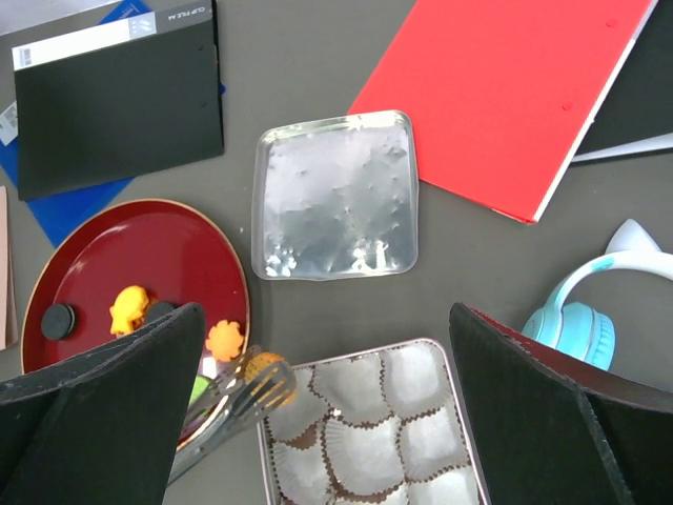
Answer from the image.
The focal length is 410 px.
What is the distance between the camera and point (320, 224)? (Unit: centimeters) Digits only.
46.4
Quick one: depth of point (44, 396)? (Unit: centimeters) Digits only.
6.9
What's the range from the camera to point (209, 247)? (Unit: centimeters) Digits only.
48.9
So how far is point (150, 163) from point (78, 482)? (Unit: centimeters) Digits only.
53.1
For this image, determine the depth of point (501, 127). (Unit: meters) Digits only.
0.417
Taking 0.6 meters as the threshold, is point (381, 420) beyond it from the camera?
no
